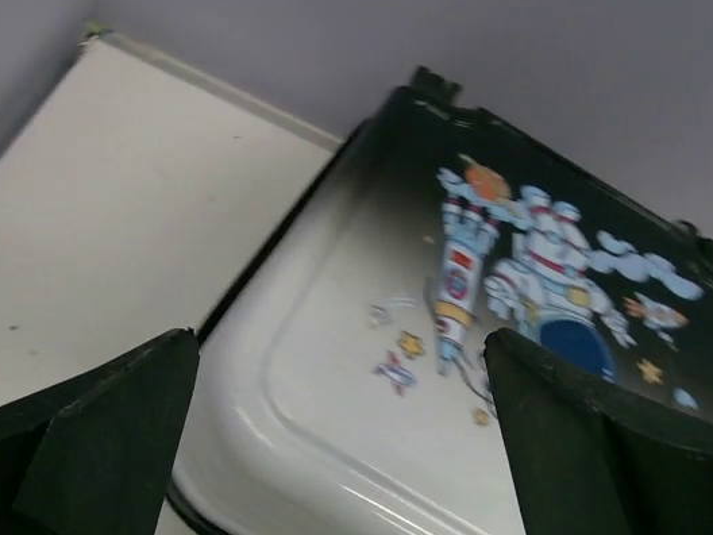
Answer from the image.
**Camera-to-point <681, 119> range?
a. 107.2cm b. 55.8cm**
b.

**Which one is less deep in the scene, point <201, 97> or point <566, 470>?
a. point <566, 470> b. point <201, 97>**
a.

**Compare the depth of point <625, 373> and point <496, 354>. Which is farther?
a. point <625, 373> b. point <496, 354>**
a.

**Judging by depth only, is point <189, 354> nearer to the viewer than point <126, 92>?
a. Yes b. No**
a.

**How far is point <566, 470> located from point <189, 354>?
a. 4.5cm b. 6.6cm c. 9.7cm d. 14.3cm**
c.

**how far apart point <681, 119> and point <496, 354>
a. 26.2cm b. 55.3cm**
b.

**Compute the norm of the vector from point <201, 97> to point <625, 373>.
a. 35.4cm b. 50.2cm**
b.

